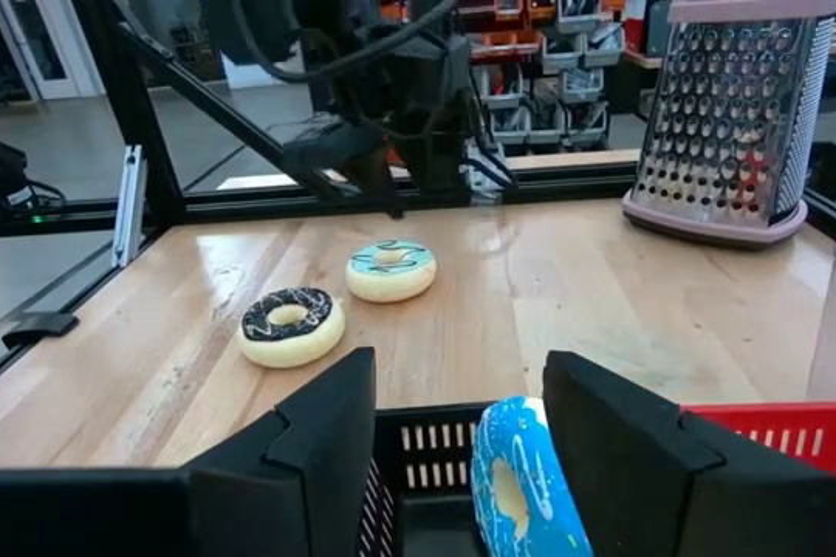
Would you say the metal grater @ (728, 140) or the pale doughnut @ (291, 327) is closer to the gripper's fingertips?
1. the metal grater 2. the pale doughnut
2.
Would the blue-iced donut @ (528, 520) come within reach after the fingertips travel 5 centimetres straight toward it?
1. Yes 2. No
2.
